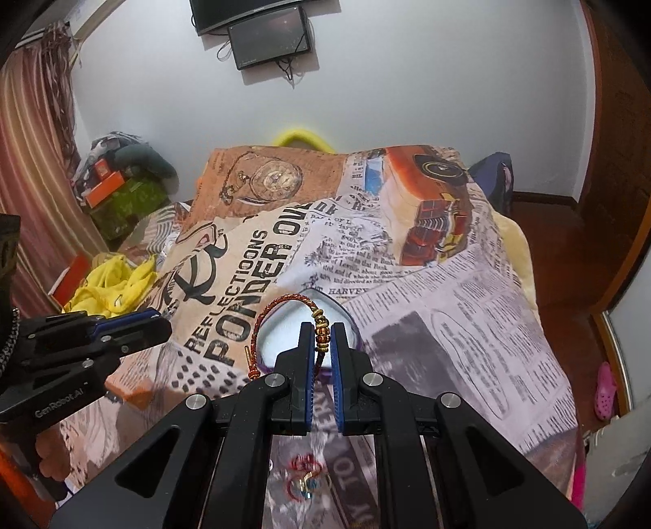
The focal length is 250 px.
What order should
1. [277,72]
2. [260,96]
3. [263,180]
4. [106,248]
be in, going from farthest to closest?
[106,248] → [260,96] → [277,72] → [263,180]

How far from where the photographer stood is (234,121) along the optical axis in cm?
121.3

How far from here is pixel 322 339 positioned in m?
0.123

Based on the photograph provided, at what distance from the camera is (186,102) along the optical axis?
3.645 feet

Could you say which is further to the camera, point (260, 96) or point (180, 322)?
point (260, 96)

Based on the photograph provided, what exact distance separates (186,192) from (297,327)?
1.724 m

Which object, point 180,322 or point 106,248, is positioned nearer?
point 180,322

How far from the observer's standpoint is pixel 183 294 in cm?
30.6

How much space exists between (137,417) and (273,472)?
0.138 meters

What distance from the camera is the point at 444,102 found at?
99.4 centimetres

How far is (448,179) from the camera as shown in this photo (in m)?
0.524

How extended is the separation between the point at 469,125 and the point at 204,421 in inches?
61.96

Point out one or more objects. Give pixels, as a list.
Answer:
- red-and-gold cord bracelet (281, 318)
- wall monitor (268, 36)

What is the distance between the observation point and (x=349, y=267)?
0.315 meters

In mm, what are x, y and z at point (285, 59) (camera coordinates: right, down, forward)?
(-166, -1067, 944)

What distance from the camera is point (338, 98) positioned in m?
1.087

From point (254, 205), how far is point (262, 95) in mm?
985

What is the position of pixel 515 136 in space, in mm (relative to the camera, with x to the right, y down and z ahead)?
(1195, -799, 1004)
